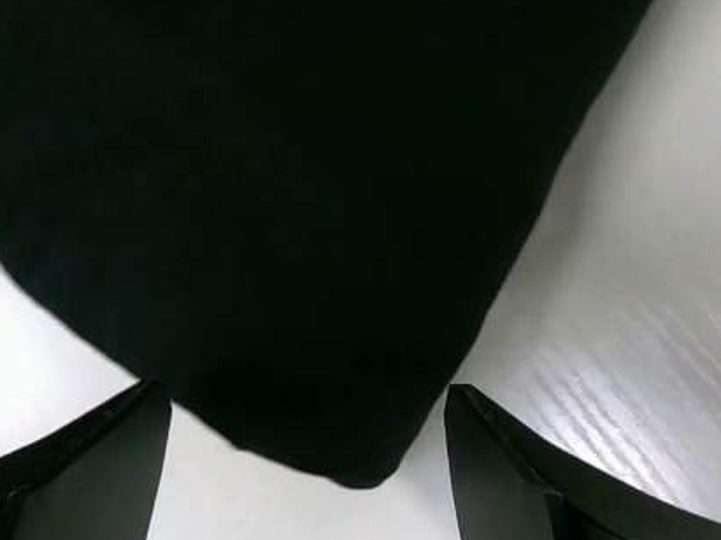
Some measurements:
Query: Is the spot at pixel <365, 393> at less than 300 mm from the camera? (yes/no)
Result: Yes
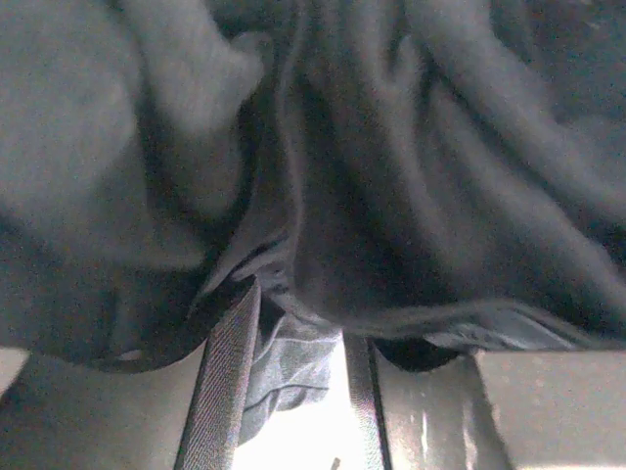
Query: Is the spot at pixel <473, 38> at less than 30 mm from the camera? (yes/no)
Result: No
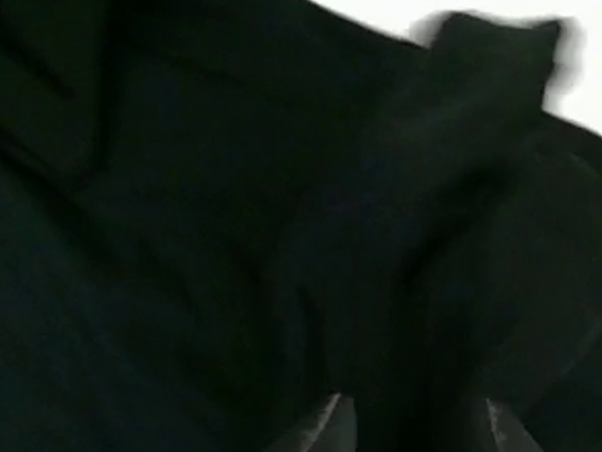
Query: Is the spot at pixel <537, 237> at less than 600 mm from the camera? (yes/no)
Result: Yes
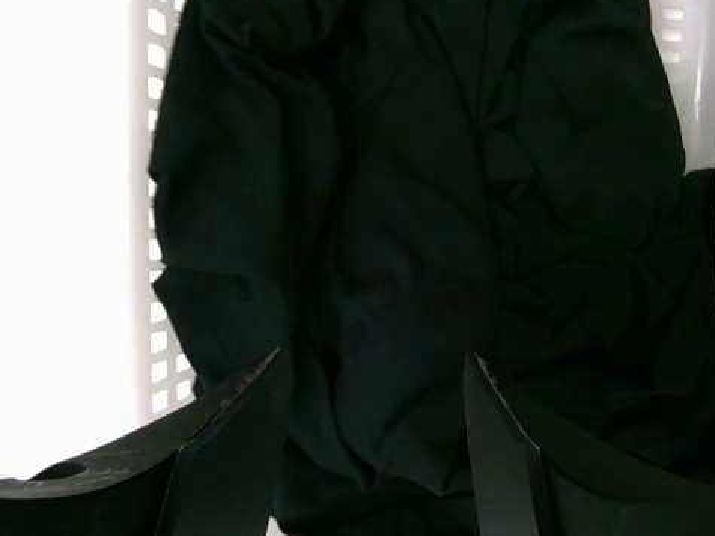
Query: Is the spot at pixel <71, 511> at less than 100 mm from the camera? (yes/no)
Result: Yes
